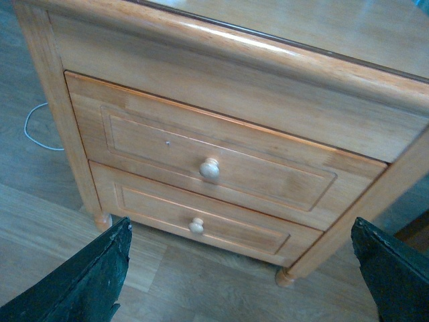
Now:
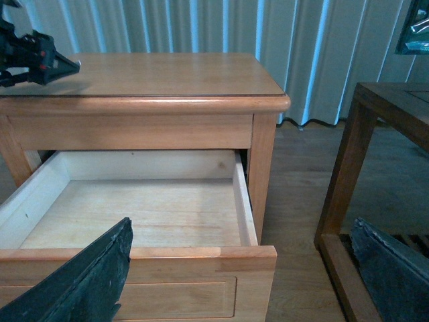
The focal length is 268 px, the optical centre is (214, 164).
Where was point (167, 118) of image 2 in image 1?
[292, 84]
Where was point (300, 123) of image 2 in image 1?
hidden
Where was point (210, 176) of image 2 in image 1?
hidden
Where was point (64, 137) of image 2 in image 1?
[123, 66]
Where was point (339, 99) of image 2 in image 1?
out of view
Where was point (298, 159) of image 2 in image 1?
hidden
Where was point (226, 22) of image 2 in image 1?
out of view
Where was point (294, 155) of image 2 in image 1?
hidden
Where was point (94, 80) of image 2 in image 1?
out of view
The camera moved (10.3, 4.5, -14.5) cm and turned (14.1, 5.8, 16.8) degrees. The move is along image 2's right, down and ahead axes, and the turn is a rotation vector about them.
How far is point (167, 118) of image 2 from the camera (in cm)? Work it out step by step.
In image 1: (292, 84)
Lens distortion: small
Corrected for the turn = (292, 84) rotated by (-14.1, -5.8, -16.8) degrees = (245, 138)
Shift in x = 245 - 167 = 78 px
Pixels from centre = 245 - 214 = 31 px
Depth = (focal length · move right - pixels from centre · move ahead) / shift = (268 · 10.3 - 31 · (-14.5)) / 78 = (2760.4 - (-449.5)) / 78 = 3209.9 / 78 = 41.2 cm
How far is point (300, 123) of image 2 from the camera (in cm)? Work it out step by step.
In image 1: hidden, so can't triangulate
Depth by eye ≈ 155.7 cm
